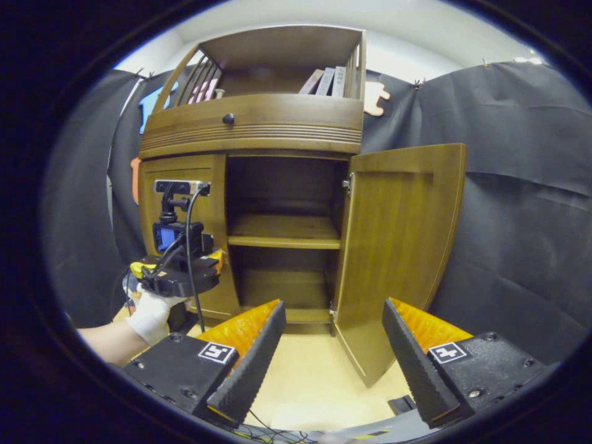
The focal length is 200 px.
- the point at (x=377, y=190) camera depth: 28.7 centimetres
- camera depth of the point at (x=225, y=267): 46.6 centimetres
- viewer distance to the point at (x=252, y=167): 70.2 centimetres
- Euclidean the point at (x=377, y=190)–the point at (x=478, y=209): 64.6 centimetres
- sensor-to-point at (x=478, y=209) distance: 53.8 centimetres
- sensor-to-point at (x=344, y=182) distance: 39.8 centimetres
